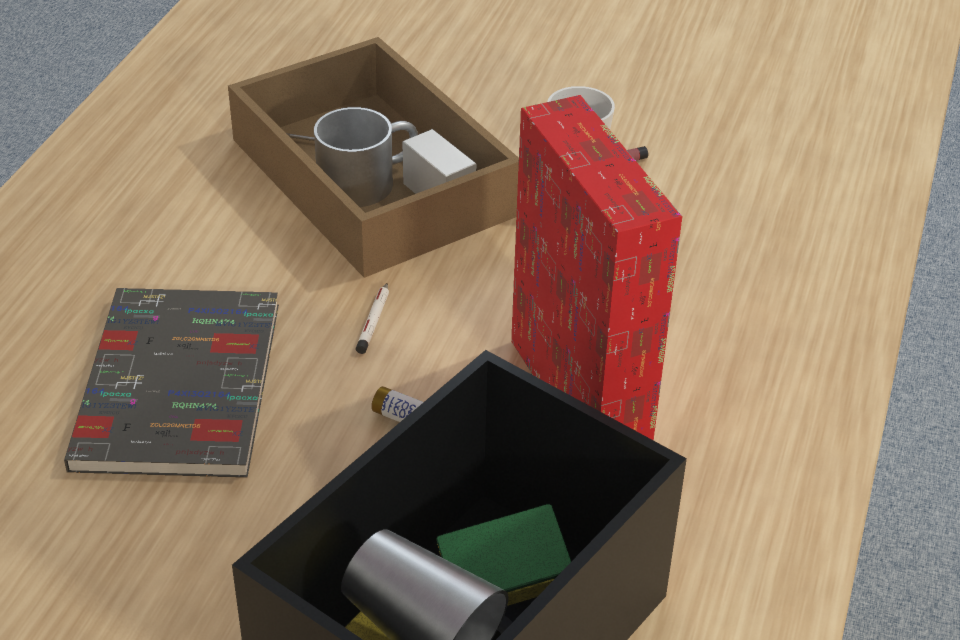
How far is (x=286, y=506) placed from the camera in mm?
1413

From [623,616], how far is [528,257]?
14.49 inches

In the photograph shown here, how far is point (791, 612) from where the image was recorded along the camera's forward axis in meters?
1.333

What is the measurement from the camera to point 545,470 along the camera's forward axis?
1.343m

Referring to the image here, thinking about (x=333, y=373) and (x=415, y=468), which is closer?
(x=415, y=468)

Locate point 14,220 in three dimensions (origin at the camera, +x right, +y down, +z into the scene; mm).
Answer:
(-509, -109, 1720)

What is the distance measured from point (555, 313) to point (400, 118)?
0.517 meters

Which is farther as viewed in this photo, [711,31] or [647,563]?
[711,31]

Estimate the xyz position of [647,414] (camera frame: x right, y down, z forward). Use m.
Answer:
(0.152, 0.086, 1.428)

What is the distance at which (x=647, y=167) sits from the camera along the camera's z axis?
1815 millimetres

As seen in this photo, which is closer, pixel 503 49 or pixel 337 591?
pixel 337 591

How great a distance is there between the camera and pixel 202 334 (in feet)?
5.115

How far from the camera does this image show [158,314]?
158.1 centimetres

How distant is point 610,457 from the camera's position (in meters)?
1.277

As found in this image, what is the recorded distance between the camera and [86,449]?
1.438m

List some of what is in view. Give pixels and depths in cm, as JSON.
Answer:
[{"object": "box", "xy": [591, 264], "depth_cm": 133.5}, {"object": "mug", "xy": [359, 166], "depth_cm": 170.8}]

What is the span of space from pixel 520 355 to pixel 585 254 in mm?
248

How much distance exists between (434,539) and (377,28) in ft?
2.871
